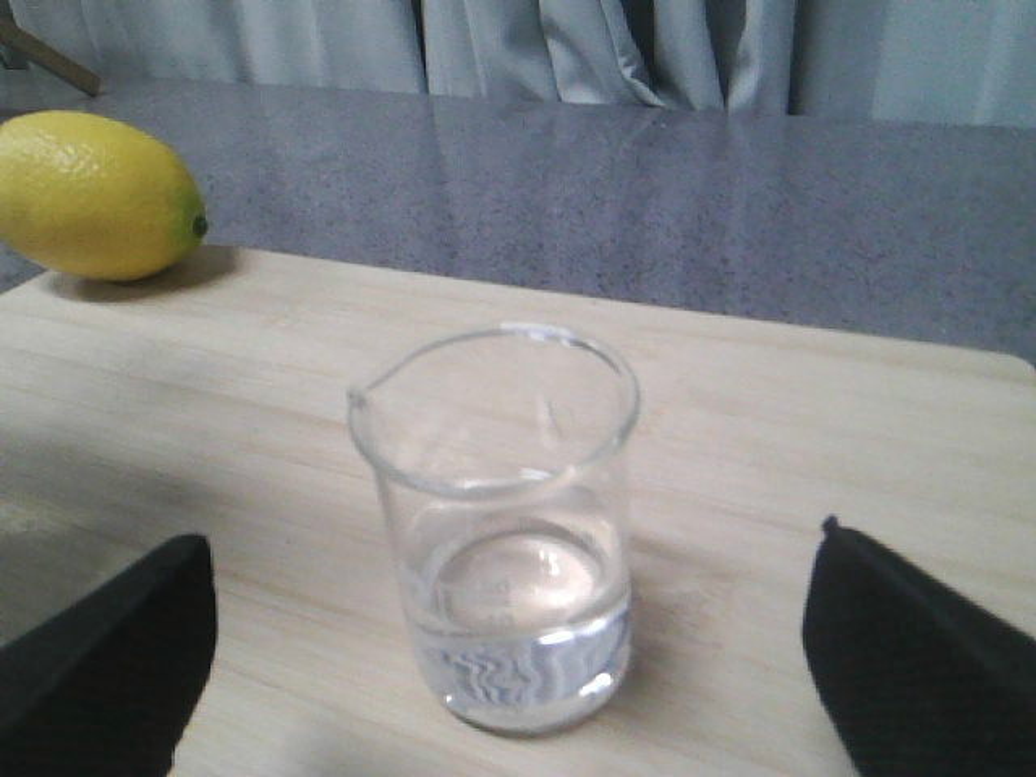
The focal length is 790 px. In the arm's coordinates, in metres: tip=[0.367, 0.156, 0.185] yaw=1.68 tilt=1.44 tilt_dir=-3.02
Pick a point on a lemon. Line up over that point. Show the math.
Lemon: pixel (102, 203)
Going straight down, the gripper lands at: (551, 772)
Offset right in the image ≈ -0.149 m
Offset up in the image ≈ 0.197 m
Image right, in the arm's axes = (cos(yaw), sin(yaw)) = (cos(1.68), sin(1.68)) = (-0.109, 0.994)
Image up, in the arm's axes = (-sin(yaw), cos(yaw)) = (-0.994, -0.109)
Move = offset right * image right + offset up * image up = -0.149 * (-0.109, 0.994) + 0.197 * (-0.994, -0.109) = (-0.180, -0.170) m
New position = tip + move = (0.367, 0.156) + (-0.180, -0.170) = (0.187, -0.014) m
Distance to move = sqrt((-0.180)^2 + (-0.170)^2) = 0.248 m
Lined up before moving (within 0.02 m)? 0.248 >= 0.02, so no
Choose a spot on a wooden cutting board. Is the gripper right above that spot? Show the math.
Wooden cutting board: pixel (174, 403)
Going straight down, the gripper lands at: (551, 772)
Offset right in the image ≈ -0.109 m
Offset up in the image ≈ 0.124 m
Image right, in the arm's axes = (cos(yaw), sin(yaw)) = (cos(1.68), sin(1.68)) = (-0.109, 0.994)
Image up, in the arm's axes = (-sin(yaw), cos(yaw)) = (-0.994, -0.109)
Move = offset right * image right + offset up * image up = -0.109 * (-0.109, 0.994) + 0.124 * (-0.994, -0.109) = (-0.111, -0.122) m
New position = tip + move = (0.367, 0.156) + (-0.111, -0.122) = (0.256, 0.034) m
Distance to move = sqrt((-0.111)^2 + (-0.122)^2) = 0.165 m
Lined up (within 0.02 m)? 0.165 >= 0.02, so no
